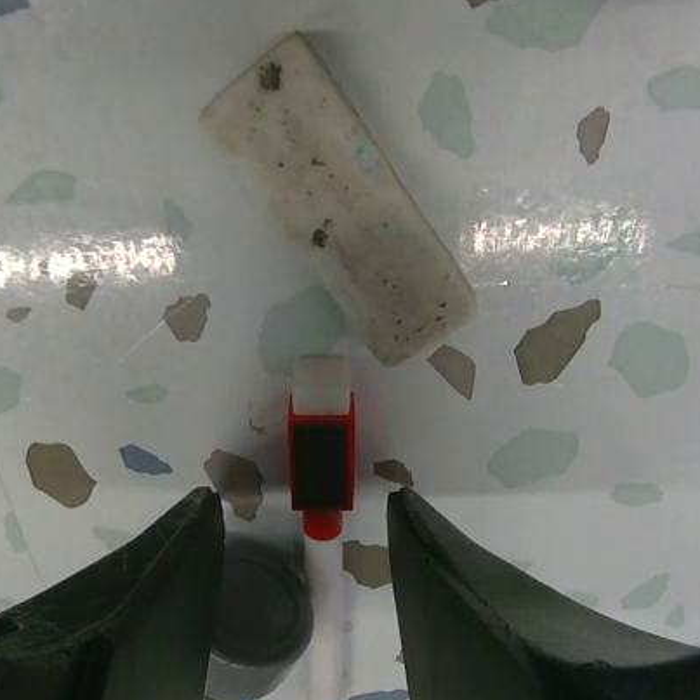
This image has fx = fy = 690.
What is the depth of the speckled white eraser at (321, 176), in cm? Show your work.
Physical span: about 5.3 cm
Edges: (245, 73), (441, 338)
Span in the image = sqrt((441 - 245)^2 + (338 - 73)^2) = 330 px
Distance = focal length * physical span / span in the image = 690 * 5.3 / 330 = 11.1 cm
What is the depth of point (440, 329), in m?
0.120
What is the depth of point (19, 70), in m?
0.110
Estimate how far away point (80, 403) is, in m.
0.146
